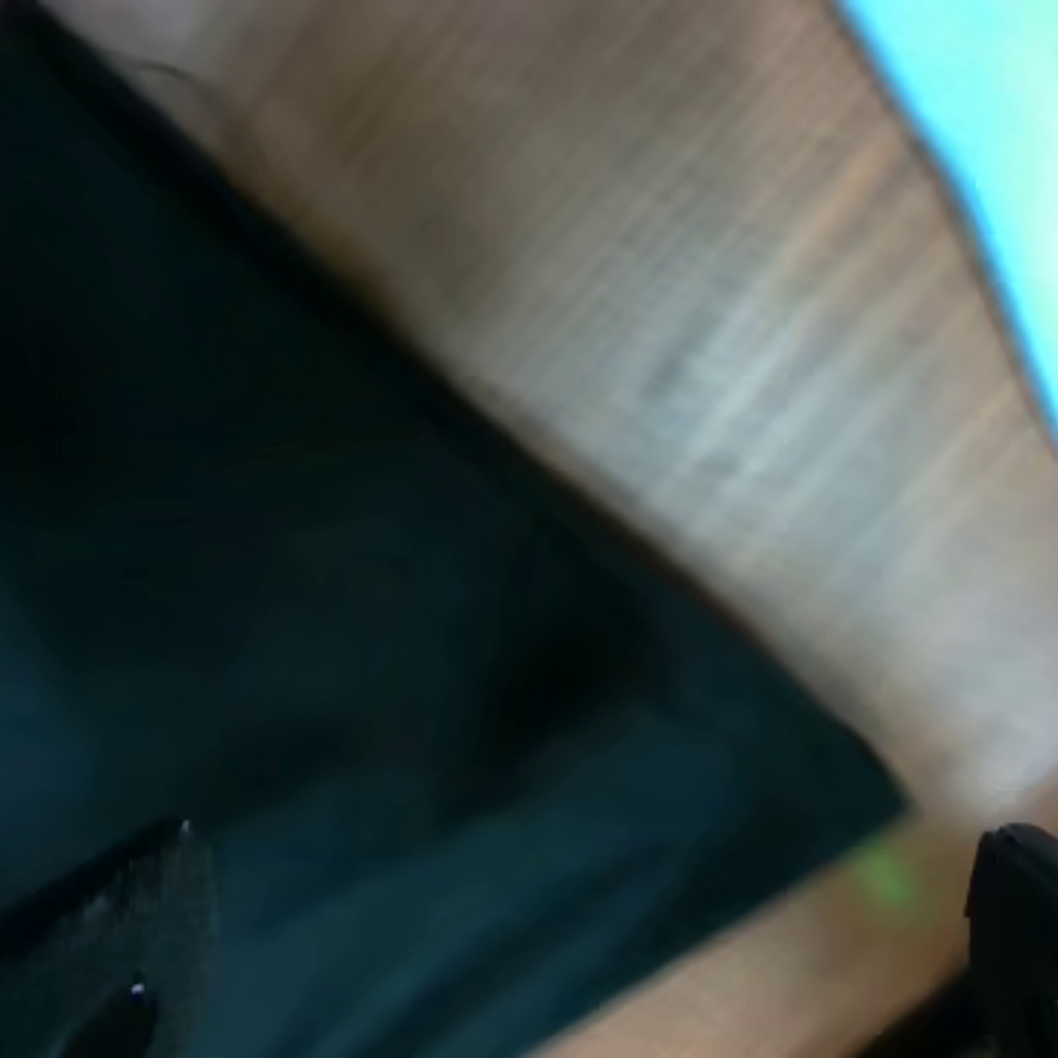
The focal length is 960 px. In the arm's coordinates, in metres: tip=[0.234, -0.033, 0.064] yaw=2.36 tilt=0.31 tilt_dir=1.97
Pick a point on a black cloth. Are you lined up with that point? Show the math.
Black cloth: at (119, 568)
Spot straight below the gripper: (467, 519)
Gap right in the picture ≈ -0.052 m
Gap up in the picture ≈ -0.001 m
Picture right, in the arm's axes = (cos(yaw), sin(yaw)) = (cos(2.36), sin(2.36)) = (-0.710, 0.704)
Picture up, in the arm's axes = (-sin(yaw), cos(yaw)) = (-0.704, -0.710)
Move = gap right × picture right + gap up × picture up = -0.052 × (-0.710, 0.704) + (-0.001) × (-0.704, -0.710) = (0.038, -0.036) m
Target = tip + move = (0.234, -0.033) + (0.038, -0.036) = (0.272, -0.069) m
Length of the move = √(0.038² + (-0.036)²) = 0.052 m
Lined up (within 0.02 m)? 0.052 ≥ 0.02, so no
